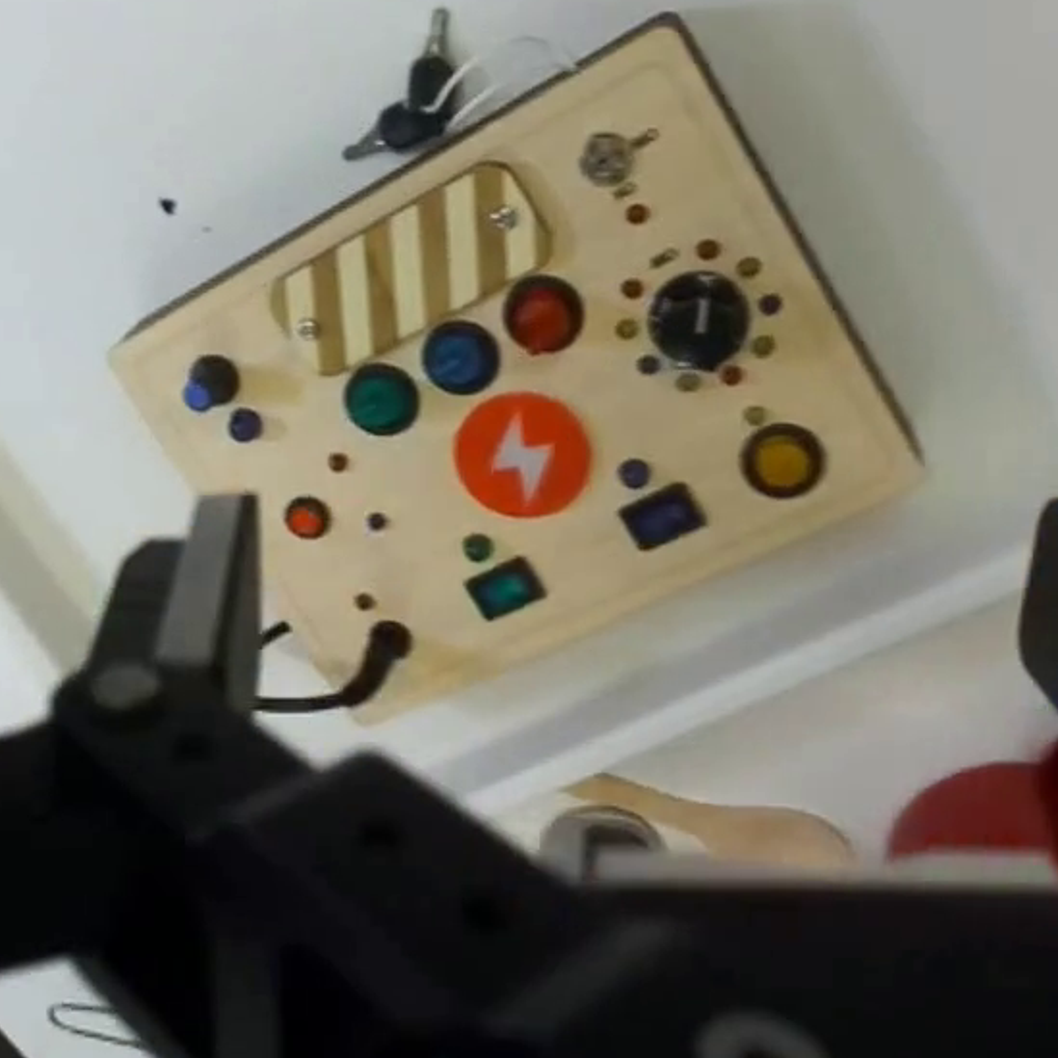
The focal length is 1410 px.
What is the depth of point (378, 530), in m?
0.435
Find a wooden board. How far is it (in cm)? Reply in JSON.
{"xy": [683, 220], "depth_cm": 38.3}
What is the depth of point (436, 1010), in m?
0.080
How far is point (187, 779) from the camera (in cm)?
10.5
